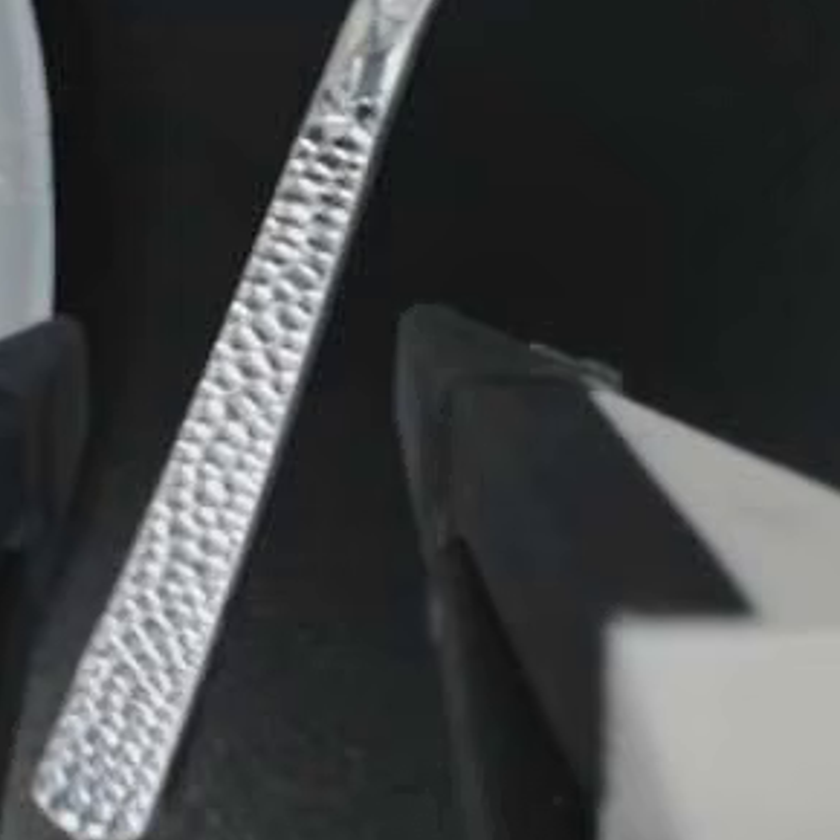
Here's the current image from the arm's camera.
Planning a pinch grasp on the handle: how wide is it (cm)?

1.2 cm

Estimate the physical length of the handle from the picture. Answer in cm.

11.5 cm

